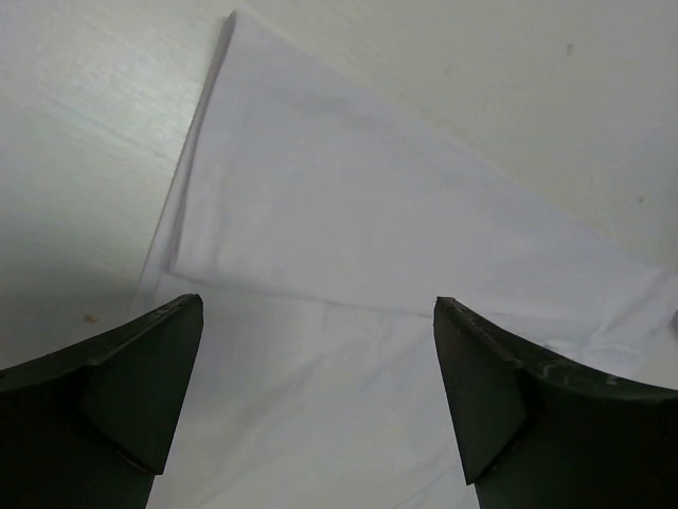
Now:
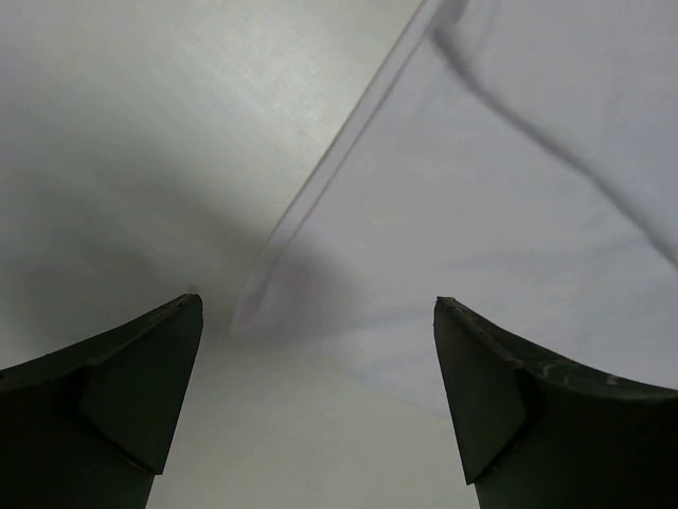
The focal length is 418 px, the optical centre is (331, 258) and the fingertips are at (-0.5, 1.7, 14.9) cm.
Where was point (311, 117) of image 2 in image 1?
[163, 135]
